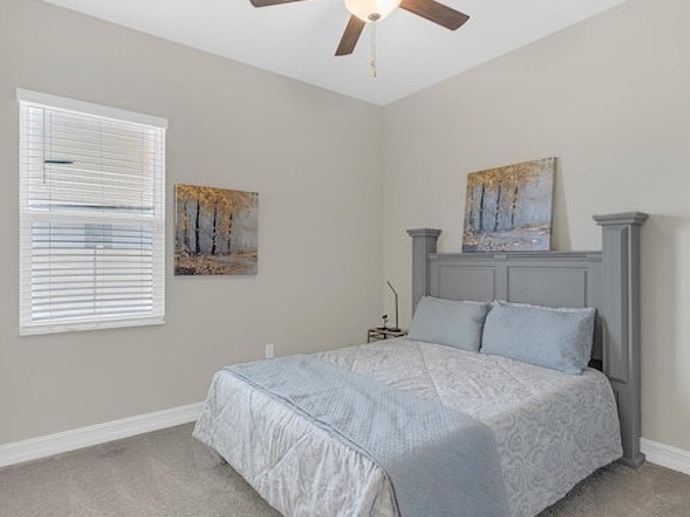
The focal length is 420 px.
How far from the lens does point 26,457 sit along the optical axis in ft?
8.26

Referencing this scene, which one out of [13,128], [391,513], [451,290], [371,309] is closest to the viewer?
[391,513]

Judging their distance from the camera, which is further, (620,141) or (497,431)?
(620,141)

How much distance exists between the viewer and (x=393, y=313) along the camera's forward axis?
4.42 meters

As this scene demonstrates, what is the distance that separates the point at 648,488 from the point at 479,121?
2774 millimetres

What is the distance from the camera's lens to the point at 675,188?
8.66 ft

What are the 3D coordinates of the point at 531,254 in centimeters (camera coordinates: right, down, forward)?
(136, -3, 317)

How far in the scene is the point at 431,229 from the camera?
3.92 meters

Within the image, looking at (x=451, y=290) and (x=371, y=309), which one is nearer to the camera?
(x=451, y=290)

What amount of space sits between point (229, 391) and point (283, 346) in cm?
141

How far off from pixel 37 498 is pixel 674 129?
4.14 metres

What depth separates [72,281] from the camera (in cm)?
273

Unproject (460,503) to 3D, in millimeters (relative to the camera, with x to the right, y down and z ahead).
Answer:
(421, 904, 1573)

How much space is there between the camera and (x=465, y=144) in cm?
376

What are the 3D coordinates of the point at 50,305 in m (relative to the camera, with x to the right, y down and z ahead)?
(-1.92, 0.30, 2.65)

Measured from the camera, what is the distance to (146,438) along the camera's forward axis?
9.42 ft

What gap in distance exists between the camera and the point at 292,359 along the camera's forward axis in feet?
8.79

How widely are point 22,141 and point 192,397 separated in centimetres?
210

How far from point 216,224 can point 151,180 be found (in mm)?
569

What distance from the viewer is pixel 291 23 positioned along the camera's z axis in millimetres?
2942

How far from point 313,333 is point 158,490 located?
1951mm

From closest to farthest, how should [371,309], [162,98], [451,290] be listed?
[162,98] → [451,290] → [371,309]
